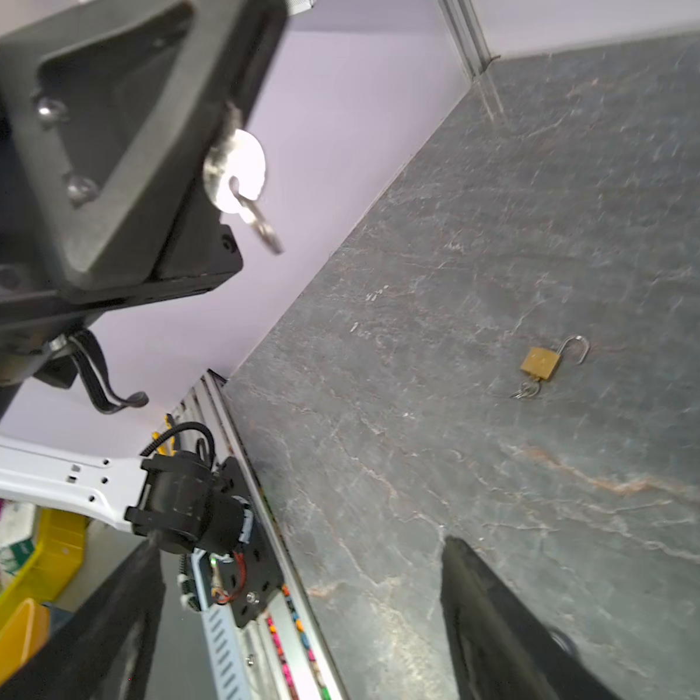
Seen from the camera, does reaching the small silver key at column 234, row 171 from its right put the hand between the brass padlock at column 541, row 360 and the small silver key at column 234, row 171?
yes

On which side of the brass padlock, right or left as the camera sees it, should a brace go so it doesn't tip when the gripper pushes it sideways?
right

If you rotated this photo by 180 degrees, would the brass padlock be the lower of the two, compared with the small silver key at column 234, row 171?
no

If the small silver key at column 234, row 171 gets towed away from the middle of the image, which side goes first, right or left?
left

